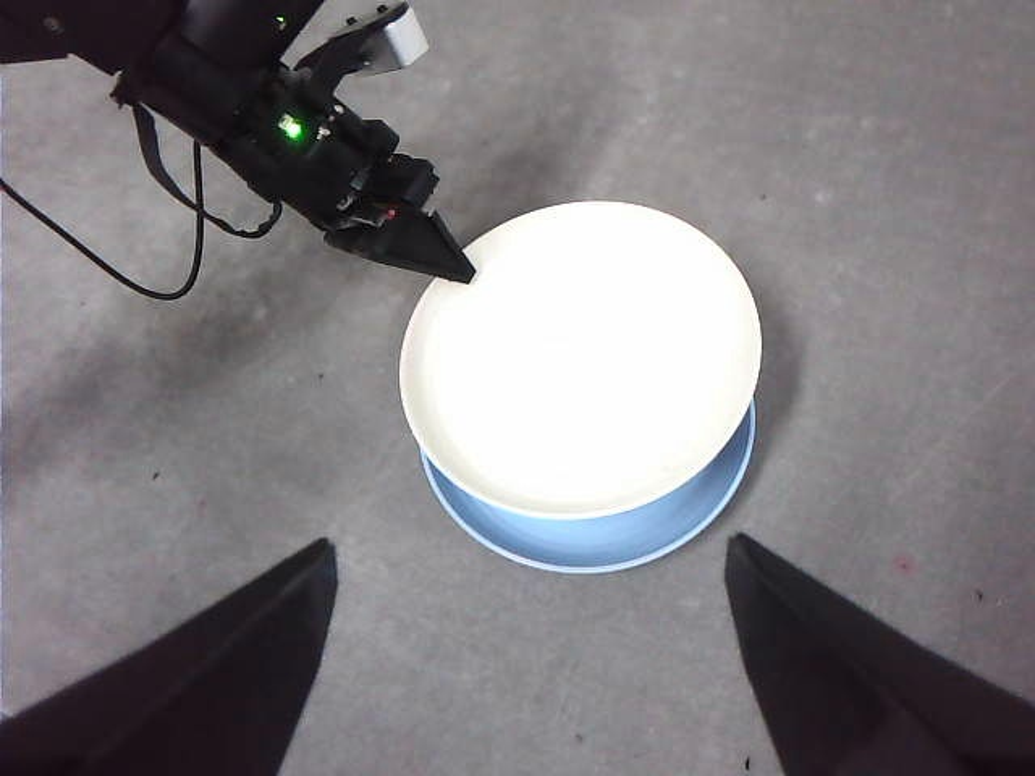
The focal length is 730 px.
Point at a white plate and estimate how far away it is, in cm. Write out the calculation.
Location: (582, 358)
Edges: (401, 360), (759, 360)
Size in pixels = 759 - 401 = 358 px
Physical size ~ 20.2 cm
Depth = focal length * physical size / size in pixels = 730 * 20.2 / 358 = 41.2 cm
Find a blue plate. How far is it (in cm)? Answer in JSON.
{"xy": [647, 524], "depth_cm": 40.9}
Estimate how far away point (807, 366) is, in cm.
45.7
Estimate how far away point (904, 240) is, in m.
0.496
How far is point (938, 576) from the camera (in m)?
0.385
